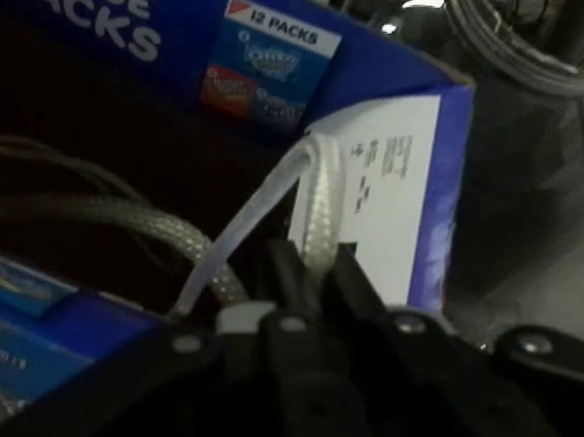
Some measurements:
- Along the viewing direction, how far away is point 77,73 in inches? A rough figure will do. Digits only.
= 14
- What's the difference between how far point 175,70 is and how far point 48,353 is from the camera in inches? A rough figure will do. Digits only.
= 5
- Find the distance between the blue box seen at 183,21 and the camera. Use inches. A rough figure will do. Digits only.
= 12
